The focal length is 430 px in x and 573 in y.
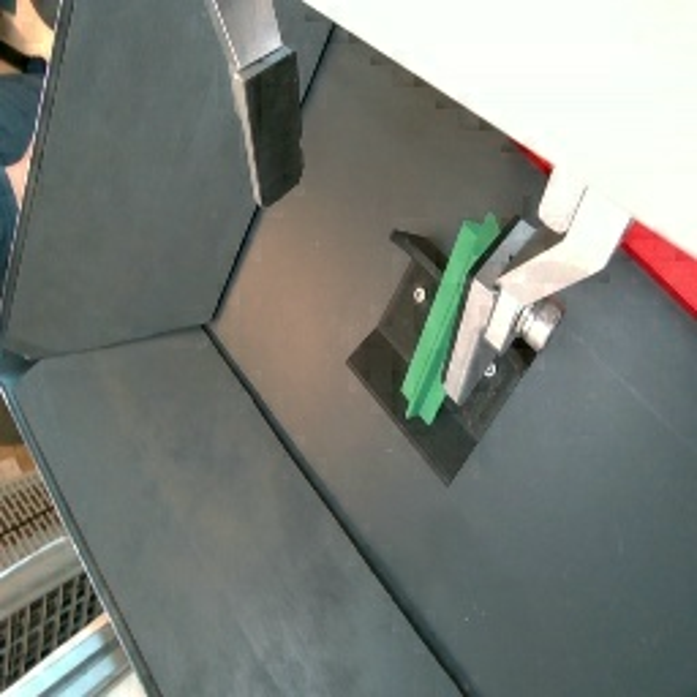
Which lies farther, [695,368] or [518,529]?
[518,529]

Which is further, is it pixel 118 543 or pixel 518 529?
pixel 118 543

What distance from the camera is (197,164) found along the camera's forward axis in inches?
17.11

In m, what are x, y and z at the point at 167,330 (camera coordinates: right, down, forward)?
(-0.209, -0.016, 0.511)

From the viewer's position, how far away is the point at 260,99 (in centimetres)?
14.0

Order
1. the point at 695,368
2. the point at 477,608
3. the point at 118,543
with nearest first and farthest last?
1. the point at 695,368
2. the point at 477,608
3. the point at 118,543

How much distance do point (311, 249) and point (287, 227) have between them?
3.6cm

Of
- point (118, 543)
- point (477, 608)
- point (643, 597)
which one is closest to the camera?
point (643, 597)

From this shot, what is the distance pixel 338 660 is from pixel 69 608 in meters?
1.18

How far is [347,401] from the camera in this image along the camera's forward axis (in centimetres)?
43.2

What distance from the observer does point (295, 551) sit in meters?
0.43

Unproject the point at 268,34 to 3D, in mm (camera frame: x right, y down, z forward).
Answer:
(-23, -76, 136)

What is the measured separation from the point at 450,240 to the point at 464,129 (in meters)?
0.07

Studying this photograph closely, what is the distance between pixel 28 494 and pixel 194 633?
3.745ft

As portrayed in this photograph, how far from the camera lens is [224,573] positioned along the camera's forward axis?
1.378 feet

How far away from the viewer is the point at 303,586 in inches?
16.40

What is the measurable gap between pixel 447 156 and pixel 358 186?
3.43 inches

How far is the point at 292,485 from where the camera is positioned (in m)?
0.45

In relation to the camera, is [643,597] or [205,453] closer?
[643,597]

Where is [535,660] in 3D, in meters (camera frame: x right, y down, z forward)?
(0.167, 0.201, 0.362)

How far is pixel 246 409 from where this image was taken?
0.48 meters

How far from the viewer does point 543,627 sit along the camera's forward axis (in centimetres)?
35.6

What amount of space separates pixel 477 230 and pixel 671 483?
0.683 ft
